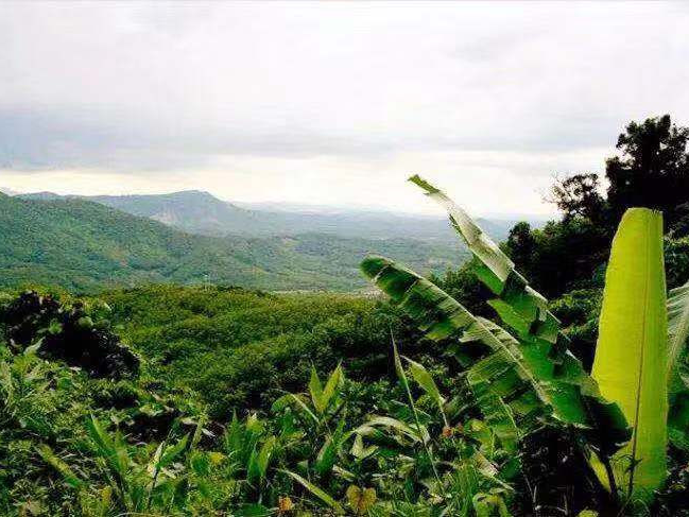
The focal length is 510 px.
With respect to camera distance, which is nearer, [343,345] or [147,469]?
[147,469]

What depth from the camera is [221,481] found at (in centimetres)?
273

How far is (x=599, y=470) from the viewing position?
9.13 feet

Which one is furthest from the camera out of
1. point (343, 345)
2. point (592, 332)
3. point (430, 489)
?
point (343, 345)

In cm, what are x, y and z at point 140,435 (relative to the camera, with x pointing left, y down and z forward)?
(176, 153, 434)

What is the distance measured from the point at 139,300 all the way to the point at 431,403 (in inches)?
1035

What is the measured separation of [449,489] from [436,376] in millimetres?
4694

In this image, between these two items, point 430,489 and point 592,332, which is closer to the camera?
point 430,489

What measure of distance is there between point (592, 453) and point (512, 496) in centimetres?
50

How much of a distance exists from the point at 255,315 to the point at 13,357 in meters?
16.2

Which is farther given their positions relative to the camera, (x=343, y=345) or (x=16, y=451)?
(x=343, y=345)

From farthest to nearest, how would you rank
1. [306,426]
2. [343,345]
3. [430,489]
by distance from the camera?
[343,345] → [306,426] → [430,489]

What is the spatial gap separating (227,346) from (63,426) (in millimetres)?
15537

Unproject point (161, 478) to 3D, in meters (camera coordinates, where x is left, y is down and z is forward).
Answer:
(1.02, 1.23, 2.82)

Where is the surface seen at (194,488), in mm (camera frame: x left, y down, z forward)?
(825, 1269, 2780)

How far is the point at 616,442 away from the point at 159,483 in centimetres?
244

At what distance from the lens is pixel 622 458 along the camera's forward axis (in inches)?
109

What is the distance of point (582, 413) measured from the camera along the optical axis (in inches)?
109

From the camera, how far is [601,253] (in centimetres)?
1618

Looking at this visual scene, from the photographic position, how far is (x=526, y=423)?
10.3ft

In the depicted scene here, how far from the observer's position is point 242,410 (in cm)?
1042

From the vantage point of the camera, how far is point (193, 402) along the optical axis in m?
5.39

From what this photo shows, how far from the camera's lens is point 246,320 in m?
20.6
